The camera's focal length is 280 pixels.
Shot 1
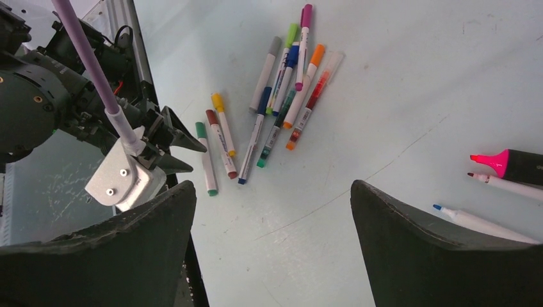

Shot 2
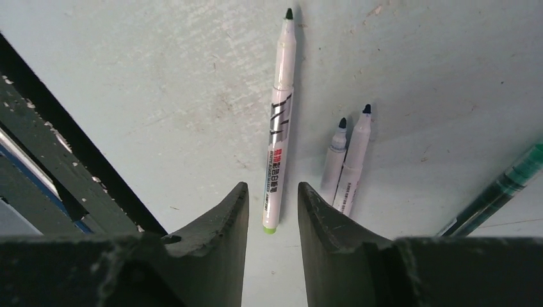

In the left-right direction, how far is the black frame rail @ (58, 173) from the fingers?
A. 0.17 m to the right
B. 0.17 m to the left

B

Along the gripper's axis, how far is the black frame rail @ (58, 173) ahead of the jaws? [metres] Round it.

0.04 m

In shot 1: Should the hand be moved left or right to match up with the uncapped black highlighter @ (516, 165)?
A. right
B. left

A

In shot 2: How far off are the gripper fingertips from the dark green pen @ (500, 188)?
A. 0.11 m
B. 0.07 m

A

